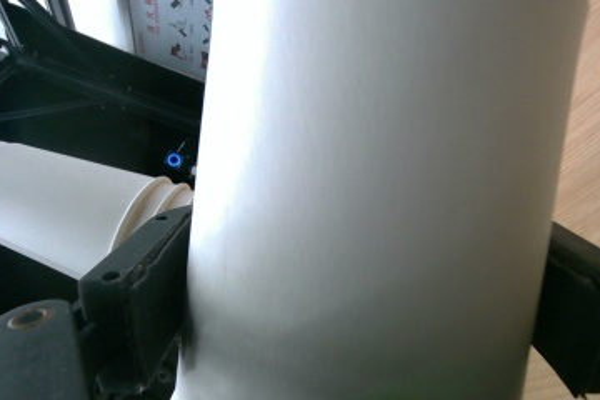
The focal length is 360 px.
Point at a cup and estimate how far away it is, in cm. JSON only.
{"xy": [377, 167], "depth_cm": 5.3}
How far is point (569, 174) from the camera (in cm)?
21.4
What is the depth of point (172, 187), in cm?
23.5
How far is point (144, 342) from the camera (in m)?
0.066
